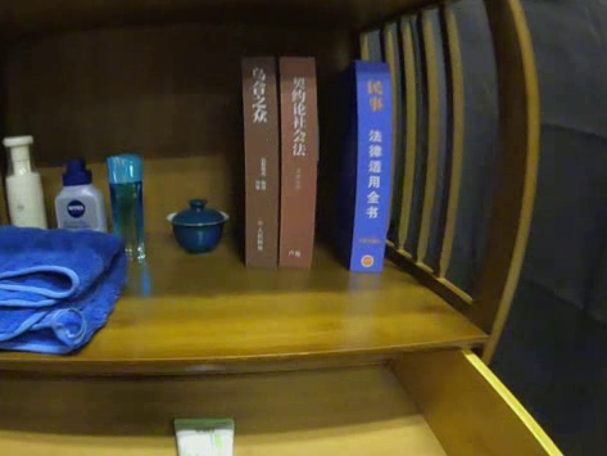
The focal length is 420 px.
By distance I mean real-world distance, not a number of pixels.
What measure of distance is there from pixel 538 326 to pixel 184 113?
32.21 inches

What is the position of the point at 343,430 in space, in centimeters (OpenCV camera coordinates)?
(4.7, 21.1, 35.0)

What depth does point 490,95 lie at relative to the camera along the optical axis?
0.85m

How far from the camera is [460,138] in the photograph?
0.38 m

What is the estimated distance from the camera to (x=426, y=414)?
1.215 feet

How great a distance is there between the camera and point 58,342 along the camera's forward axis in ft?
0.82

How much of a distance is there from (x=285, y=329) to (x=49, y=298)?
18.7cm

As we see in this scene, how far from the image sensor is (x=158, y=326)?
0.31m

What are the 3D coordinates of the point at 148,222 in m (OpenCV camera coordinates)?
(-0.220, -0.013, 0.574)

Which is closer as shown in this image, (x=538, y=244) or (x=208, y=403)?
(x=208, y=403)

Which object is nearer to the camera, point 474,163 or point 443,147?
point 443,147

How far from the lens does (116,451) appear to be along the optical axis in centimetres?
28.6

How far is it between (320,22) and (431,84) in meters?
0.23

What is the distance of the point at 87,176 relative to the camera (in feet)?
1.48

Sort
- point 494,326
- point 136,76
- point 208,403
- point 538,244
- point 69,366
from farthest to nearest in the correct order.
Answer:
1. point 538,244
2. point 136,76
3. point 208,403
4. point 494,326
5. point 69,366

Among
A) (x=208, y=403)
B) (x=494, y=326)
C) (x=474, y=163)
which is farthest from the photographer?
(x=474, y=163)

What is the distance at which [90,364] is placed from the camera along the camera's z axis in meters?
0.25

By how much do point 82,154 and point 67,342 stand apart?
1.249 ft

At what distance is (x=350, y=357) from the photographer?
29.9cm

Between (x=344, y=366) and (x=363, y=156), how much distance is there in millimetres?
263

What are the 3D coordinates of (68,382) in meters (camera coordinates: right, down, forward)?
(-0.248, 0.185, 0.368)

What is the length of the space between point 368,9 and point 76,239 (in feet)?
1.53
